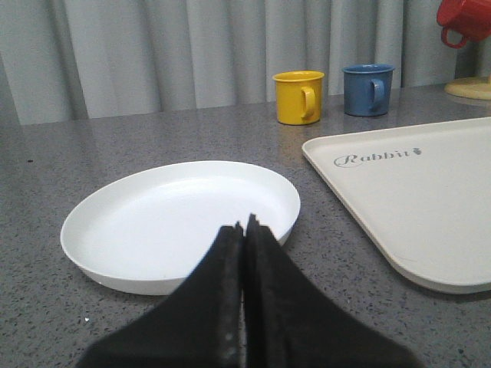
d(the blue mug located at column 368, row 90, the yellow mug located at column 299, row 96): 10.5 cm.
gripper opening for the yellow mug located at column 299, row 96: 6.7 cm.
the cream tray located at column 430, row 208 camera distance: 30.6 cm.
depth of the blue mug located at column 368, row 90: 55.7 cm.
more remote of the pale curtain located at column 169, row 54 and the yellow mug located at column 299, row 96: The pale curtain.
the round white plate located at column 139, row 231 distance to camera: 31.3 cm.
